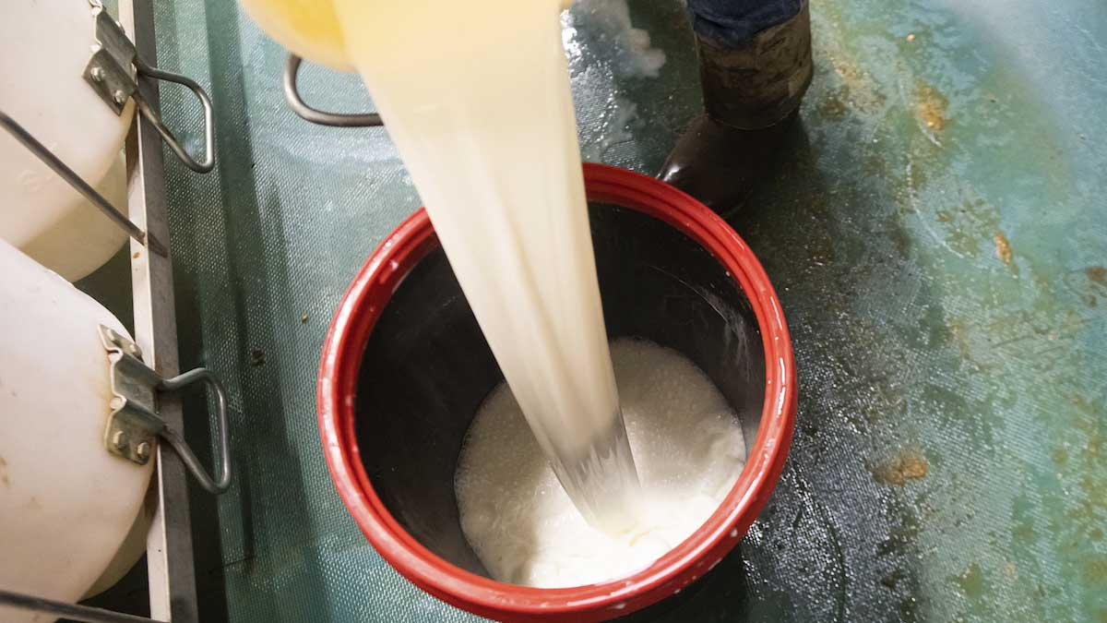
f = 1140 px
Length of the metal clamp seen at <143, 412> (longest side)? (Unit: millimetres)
175
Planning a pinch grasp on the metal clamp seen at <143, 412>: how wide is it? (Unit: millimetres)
107
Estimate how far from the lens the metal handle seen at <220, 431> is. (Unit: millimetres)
1038
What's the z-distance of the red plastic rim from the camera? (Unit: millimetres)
770
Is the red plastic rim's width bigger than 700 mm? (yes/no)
No
